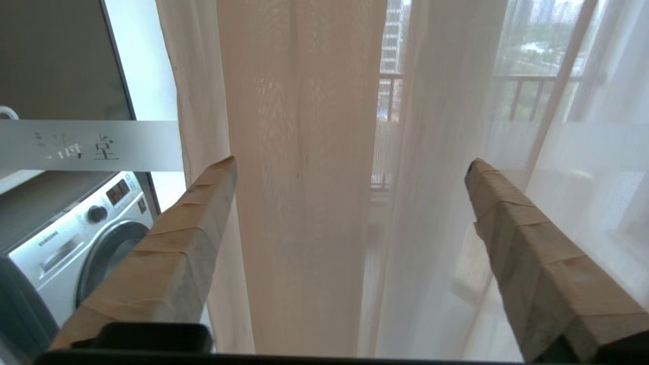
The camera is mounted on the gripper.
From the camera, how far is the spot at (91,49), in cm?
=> About 107.8 centimetres
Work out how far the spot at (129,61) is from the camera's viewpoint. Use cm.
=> About 122.6 centimetres
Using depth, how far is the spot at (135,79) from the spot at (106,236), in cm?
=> About 61.3 centimetres
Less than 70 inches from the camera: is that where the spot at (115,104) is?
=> Yes
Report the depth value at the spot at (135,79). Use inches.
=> About 49.8 inches
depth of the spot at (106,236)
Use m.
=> About 1.103 metres
